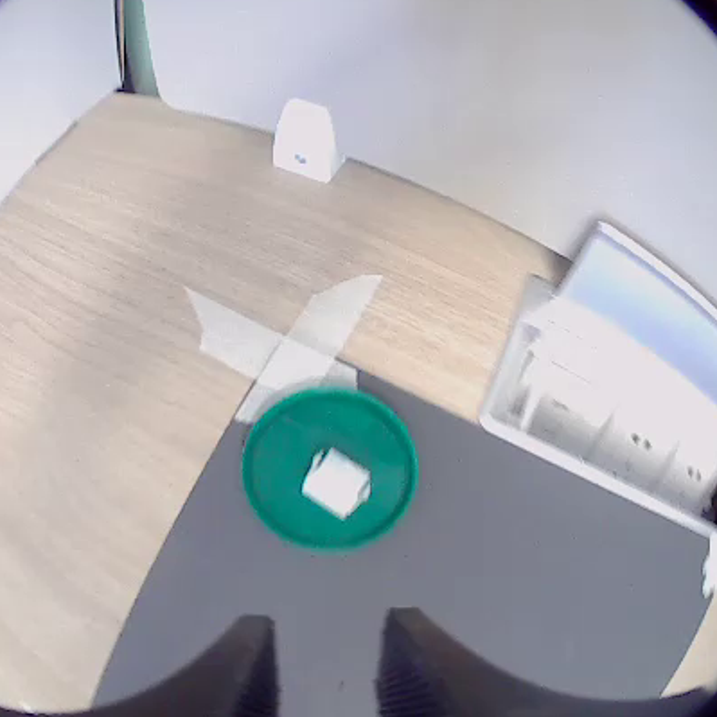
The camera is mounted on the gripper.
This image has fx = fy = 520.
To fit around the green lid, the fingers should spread 8.7 cm.
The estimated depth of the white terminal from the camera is 23.9 cm.
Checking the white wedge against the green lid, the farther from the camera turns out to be the white wedge.
